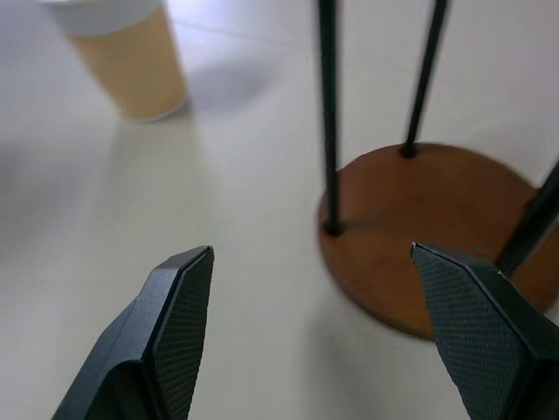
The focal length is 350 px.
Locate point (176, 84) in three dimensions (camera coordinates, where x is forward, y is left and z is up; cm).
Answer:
(24.6, 7.0, 9.0)

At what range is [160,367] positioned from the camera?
0.202 ft

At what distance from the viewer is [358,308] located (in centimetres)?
15.3

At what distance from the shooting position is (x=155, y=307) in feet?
0.222

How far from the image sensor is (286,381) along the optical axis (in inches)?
5.30

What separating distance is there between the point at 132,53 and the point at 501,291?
0.762ft

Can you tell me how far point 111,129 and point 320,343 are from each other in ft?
0.715

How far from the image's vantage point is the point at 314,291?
160 mm

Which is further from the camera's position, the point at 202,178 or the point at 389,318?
the point at 202,178

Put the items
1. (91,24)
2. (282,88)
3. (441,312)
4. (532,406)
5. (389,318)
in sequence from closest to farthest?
(532,406) < (441,312) < (389,318) < (91,24) < (282,88)

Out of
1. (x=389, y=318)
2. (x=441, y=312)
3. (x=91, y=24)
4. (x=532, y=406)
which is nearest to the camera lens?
(x=532, y=406)

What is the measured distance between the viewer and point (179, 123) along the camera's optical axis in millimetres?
252

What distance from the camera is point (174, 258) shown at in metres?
0.090

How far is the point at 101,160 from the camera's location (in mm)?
240

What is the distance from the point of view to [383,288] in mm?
153

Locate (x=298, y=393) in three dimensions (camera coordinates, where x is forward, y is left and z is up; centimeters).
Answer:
(13.1, -0.9, -7.0)

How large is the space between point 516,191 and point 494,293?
13.6 centimetres

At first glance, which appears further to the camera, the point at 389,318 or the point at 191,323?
the point at 389,318

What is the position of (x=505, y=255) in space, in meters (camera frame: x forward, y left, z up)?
(0.131, -0.089, -0.017)

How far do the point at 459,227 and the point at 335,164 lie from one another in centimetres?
7.2

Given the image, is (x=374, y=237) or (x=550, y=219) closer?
(x=550, y=219)

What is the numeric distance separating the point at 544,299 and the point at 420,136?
10.9 centimetres
